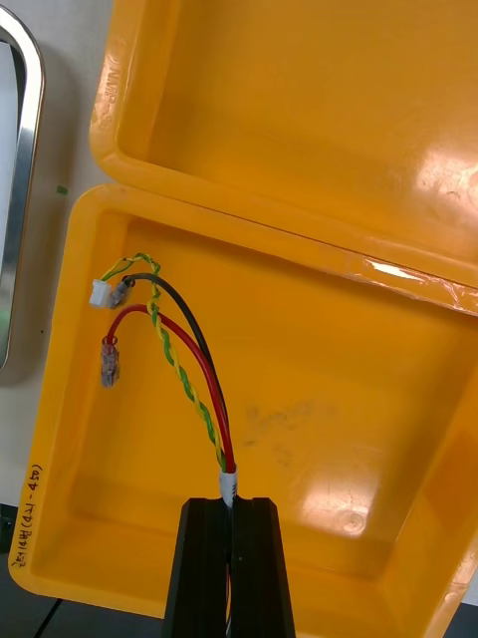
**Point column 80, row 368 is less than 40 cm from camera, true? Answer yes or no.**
yes

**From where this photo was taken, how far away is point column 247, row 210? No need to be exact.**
The depth is 23 cm.

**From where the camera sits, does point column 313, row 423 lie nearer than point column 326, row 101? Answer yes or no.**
no

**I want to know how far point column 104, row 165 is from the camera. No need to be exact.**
I'd say 22 cm.

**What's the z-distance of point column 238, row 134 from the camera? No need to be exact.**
Somewhere near 28 cm.

